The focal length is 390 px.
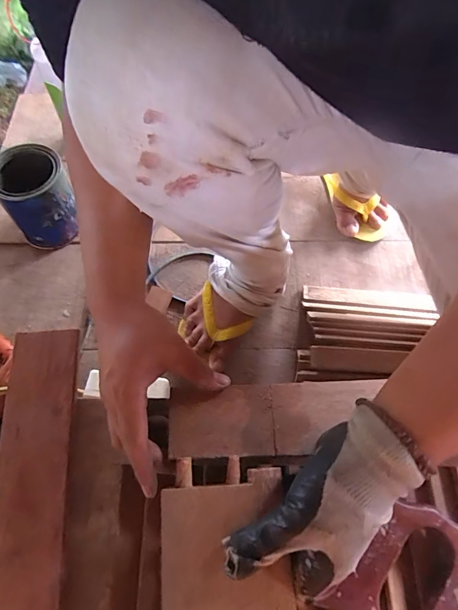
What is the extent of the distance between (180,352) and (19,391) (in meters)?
0.169

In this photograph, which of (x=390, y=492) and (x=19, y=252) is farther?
(x=19, y=252)

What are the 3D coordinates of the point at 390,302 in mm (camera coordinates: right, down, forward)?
(252, -5, 625)

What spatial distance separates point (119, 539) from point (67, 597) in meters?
0.054

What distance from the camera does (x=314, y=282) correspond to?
2.109 feet

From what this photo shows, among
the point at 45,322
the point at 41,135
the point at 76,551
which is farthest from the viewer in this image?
the point at 41,135

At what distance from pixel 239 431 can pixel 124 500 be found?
0.121 meters

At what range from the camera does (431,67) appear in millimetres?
215

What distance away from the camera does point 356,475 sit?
257 millimetres

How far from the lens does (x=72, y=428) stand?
14.19 inches

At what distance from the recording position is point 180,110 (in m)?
0.211

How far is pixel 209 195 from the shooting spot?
0.285 metres

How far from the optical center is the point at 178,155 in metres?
0.235

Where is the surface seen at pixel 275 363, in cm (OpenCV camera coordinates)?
(6.9, 8.7, 59.4)

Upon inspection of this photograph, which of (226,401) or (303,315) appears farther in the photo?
(303,315)

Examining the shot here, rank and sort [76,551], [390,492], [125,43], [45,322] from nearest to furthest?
[125,43] → [390,492] → [76,551] → [45,322]

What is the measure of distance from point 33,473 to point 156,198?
0.852ft

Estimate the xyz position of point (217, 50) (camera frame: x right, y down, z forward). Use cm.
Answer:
(-0.6, -13.0, 20.4)

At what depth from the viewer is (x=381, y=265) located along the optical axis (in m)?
0.660

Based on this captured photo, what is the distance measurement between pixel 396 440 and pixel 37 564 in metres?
0.292

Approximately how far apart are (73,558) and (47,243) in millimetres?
482

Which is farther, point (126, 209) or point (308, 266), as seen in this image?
point (308, 266)

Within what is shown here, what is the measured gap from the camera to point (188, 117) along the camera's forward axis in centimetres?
21.6
